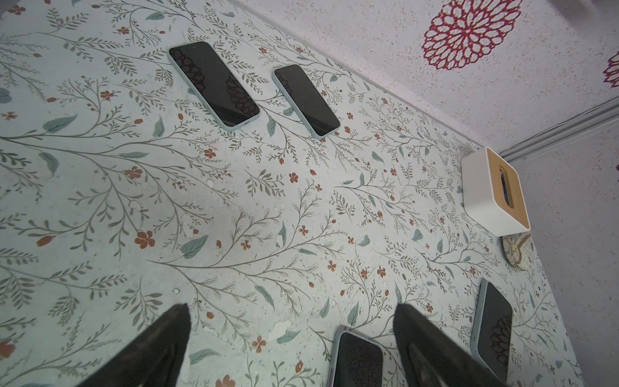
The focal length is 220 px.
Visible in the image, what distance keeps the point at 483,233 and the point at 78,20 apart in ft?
2.712

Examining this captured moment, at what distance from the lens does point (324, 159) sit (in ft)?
1.294

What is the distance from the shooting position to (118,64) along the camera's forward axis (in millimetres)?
276

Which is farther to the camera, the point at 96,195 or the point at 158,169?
the point at 158,169

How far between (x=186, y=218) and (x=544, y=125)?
39.01 inches

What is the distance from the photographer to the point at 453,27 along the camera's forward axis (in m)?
0.508

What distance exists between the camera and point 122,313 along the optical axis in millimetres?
197

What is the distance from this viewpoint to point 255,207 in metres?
0.299

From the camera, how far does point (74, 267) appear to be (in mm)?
191

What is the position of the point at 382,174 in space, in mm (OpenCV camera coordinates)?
(142, -35, 454)

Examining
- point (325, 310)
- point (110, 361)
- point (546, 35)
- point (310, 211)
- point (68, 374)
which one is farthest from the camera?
point (546, 35)

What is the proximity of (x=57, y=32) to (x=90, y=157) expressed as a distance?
0.584 feet

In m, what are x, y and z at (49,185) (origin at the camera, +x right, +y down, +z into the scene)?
(-0.263, -0.007, 0.201)

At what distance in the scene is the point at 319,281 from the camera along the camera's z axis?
0.306m

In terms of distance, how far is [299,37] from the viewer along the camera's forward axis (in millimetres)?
522

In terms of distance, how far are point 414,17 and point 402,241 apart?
0.449 meters

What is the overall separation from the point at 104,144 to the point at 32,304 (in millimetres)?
158

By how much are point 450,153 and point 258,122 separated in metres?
0.531

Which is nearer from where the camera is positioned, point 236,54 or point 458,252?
point 236,54

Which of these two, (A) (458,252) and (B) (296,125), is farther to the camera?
(A) (458,252)

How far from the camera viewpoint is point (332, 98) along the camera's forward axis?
467 mm

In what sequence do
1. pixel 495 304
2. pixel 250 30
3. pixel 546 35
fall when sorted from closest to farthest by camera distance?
pixel 250 30, pixel 495 304, pixel 546 35

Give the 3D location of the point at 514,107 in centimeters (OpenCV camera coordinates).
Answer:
(57.6, -22.9, 67.3)
